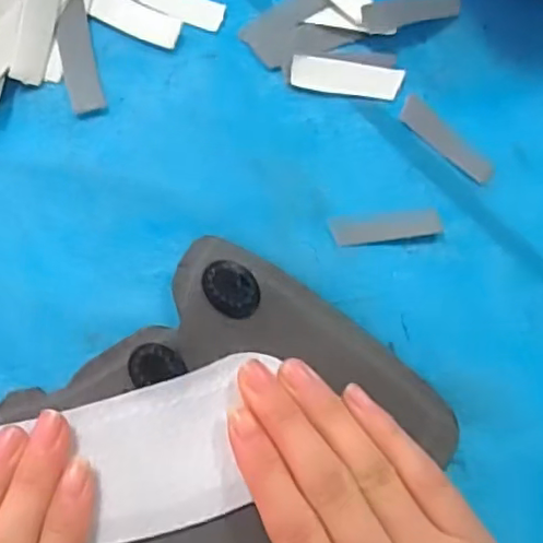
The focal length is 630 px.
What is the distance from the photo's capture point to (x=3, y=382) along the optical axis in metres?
0.234

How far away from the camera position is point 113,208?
251 millimetres

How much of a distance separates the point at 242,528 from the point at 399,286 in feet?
0.371

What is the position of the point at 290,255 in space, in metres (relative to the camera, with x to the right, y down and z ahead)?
(0.007, -0.006, 0.255)

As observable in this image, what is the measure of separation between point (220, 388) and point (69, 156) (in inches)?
4.32

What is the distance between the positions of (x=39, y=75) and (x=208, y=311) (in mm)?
117

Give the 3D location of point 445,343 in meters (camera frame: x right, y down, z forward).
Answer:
(0.069, 0.029, 0.258)

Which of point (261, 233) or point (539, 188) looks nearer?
point (261, 233)

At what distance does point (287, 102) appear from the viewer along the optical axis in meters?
0.273

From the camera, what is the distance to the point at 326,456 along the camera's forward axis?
0.732 feet

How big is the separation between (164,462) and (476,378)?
0.128m

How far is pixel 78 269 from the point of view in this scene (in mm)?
245

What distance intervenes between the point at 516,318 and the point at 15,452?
203mm

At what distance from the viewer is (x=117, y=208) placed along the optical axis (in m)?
0.251

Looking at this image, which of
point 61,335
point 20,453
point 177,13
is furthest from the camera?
point 177,13

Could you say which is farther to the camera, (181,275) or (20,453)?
(181,275)

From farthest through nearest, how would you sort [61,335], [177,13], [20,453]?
[177,13] → [61,335] → [20,453]

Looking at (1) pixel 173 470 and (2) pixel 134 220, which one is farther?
(2) pixel 134 220

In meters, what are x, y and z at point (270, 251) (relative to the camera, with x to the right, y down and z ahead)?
(-0.001, -0.007, 0.253)

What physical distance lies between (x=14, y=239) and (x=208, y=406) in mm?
100

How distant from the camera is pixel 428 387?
0.829 feet

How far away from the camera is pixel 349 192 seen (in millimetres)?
266

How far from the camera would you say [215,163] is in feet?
0.848
